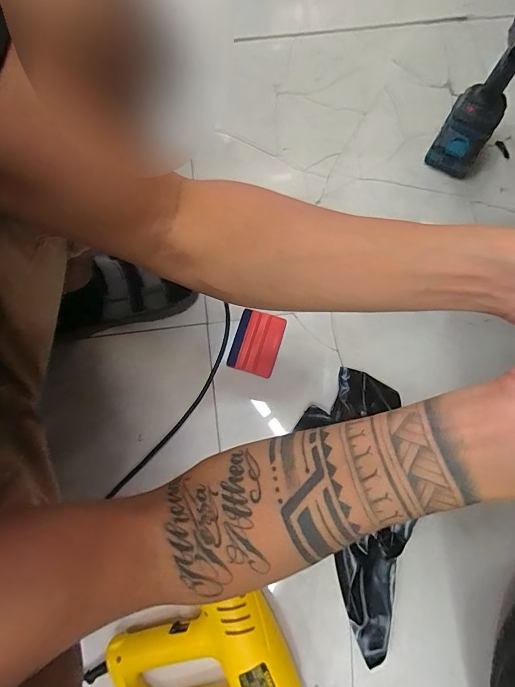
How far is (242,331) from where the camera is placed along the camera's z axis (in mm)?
595

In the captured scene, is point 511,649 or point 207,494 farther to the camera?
point 511,649

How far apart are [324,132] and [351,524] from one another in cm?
72.3

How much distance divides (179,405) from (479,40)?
932 mm

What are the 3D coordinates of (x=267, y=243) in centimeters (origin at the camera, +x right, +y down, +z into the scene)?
(0.6, -6.5, 24.3)

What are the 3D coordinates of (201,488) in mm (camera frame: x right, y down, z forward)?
(-35, 92, 236)

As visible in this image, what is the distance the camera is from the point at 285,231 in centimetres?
24.2

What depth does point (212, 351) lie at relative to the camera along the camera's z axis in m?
0.597

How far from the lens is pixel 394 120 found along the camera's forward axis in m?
0.716

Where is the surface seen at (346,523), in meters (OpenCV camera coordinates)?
(0.047, 0.095, 0.197)

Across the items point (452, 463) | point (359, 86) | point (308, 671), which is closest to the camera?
point (452, 463)

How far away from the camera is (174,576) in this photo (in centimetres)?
21.5

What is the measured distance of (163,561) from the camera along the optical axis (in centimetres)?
21.5

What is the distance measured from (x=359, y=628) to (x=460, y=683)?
147mm

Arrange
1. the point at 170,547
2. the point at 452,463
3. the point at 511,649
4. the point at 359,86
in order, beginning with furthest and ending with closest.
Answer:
the point at 359,86
the point at 511,649
the point at 170,547
the point at 452,463

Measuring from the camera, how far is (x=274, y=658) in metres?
0.428

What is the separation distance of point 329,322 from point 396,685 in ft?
1.618

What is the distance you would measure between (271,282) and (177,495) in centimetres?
15.1

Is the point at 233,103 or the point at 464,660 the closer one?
the point at 464,660

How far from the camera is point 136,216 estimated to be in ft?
0.785

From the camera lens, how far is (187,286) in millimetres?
287

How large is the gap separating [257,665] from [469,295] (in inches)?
17.78

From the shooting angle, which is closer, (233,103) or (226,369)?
(226,369)
